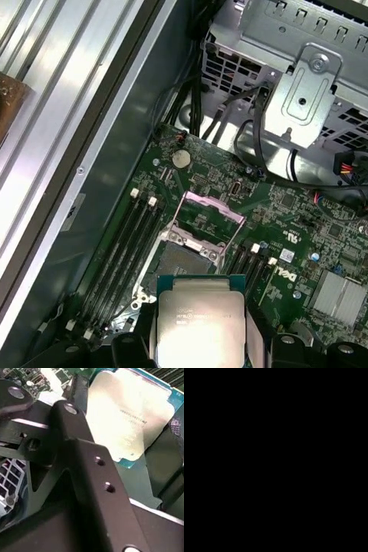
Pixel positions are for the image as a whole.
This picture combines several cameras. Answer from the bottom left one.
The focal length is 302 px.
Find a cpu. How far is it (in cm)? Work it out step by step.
Position in the image: (137, 410)
Edges: (87, 391), (160, 433)
Apparent size = √((160 − 87)² + (433 − 391)²) = 84 px
True size ≈ 4.3 cm
Depth = focal length × true size / apparent size = 302 × 4.3 / 84 = 15.5 cm
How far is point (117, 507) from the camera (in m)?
0.073
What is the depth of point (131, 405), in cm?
14.2
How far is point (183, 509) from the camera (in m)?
0.109
